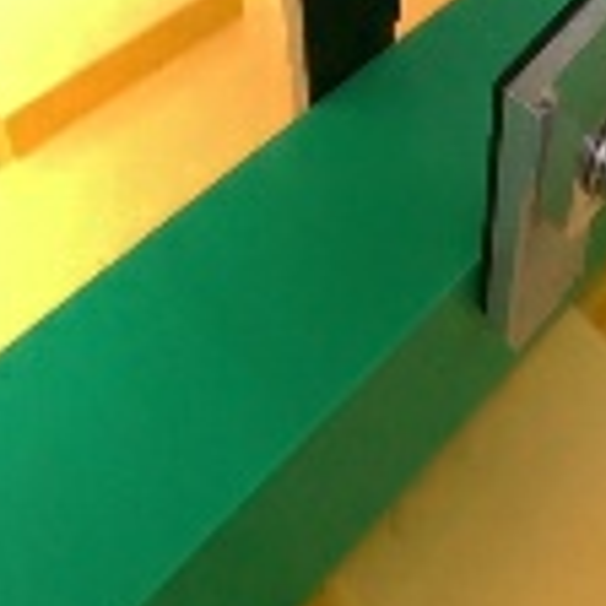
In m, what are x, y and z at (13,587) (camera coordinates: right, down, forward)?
(-0.034, 0.025, 0.101)

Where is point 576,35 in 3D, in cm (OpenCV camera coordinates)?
(3.6, -2.6, 10.9)

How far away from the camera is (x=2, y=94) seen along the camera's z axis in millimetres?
208

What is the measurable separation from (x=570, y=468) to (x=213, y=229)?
7.7 cm

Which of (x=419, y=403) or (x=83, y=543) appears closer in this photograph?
(x=83, y=543)

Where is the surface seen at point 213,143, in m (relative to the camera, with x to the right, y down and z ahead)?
(-0.022, -0.029, 0.214)

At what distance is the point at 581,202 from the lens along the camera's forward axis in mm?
115

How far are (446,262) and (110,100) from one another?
0.12 metres

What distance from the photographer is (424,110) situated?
0.467 ft

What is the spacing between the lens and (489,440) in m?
0.16

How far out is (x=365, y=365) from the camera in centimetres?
11.6

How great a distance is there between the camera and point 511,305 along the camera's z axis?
12.4cm

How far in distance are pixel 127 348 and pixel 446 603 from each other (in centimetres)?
6.6

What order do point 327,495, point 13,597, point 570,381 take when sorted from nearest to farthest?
point 13,597 → point 327,495 → point 570,381

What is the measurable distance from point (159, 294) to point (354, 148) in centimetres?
3.7

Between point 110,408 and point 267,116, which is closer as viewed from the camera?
point 110,408

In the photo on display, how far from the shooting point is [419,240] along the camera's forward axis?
12.8 centimetres

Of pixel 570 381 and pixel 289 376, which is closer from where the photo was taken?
pixel 289 376

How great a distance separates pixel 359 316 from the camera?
12.1 cm

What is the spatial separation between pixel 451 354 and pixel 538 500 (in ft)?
0.12

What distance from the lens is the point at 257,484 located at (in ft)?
0.35

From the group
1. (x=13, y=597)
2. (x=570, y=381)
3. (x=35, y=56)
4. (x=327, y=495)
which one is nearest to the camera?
(x=13, y=597)

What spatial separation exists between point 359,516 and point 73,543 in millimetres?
50
